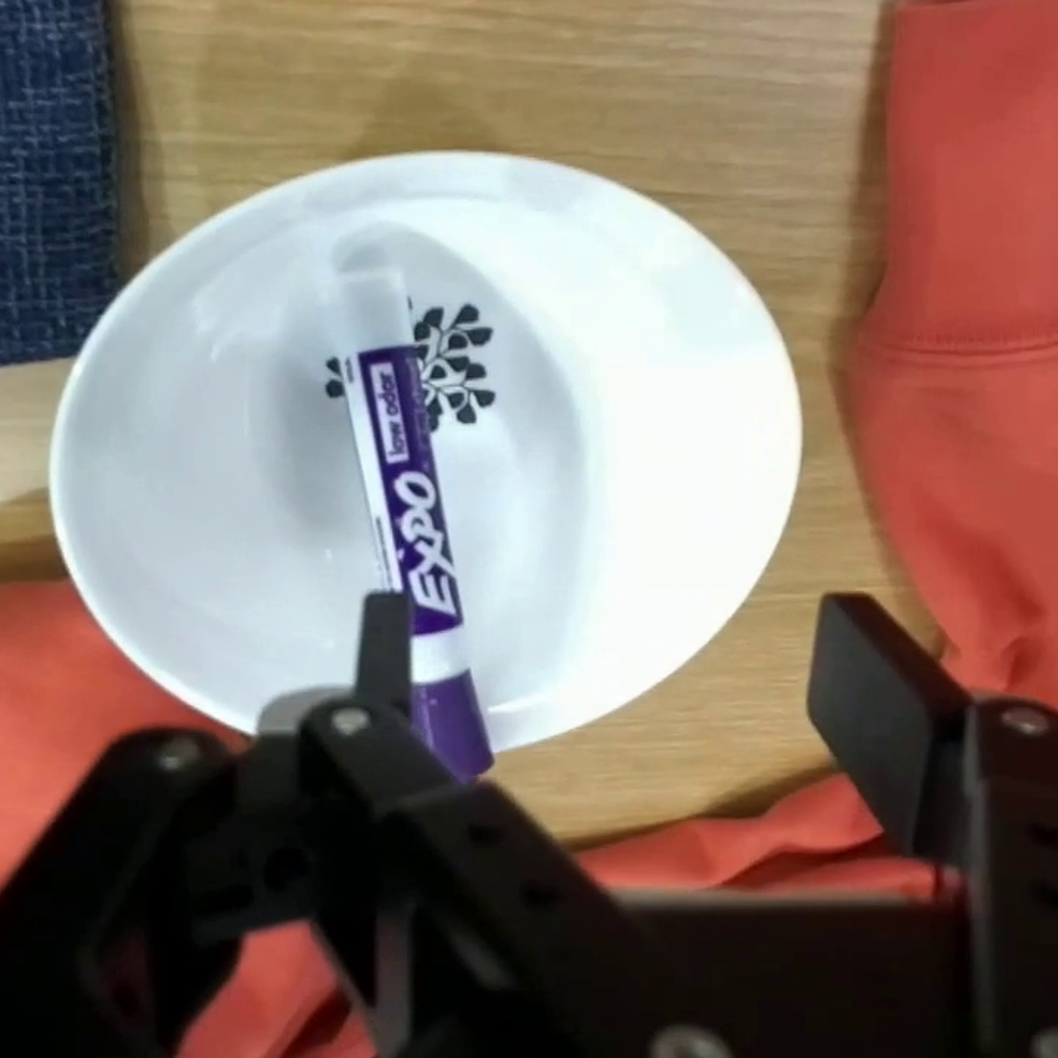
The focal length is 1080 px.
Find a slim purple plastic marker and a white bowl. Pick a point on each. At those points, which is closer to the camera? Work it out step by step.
Slim purple plastic marker: at (376, 321), depth ~ 23.8 cm
White bowl: at (617, 438), depth ~ 26.3 cm
Compare the depths: 23.8 < 26.3
Answer: slim purple plastic marker
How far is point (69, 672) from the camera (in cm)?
27.6
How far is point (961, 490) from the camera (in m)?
0.29
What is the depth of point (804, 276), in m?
0.27
